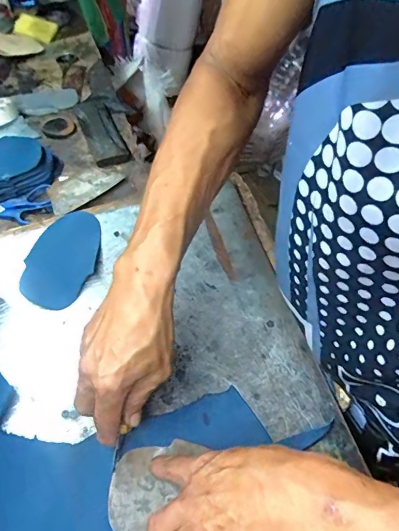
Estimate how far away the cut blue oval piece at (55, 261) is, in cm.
50.1
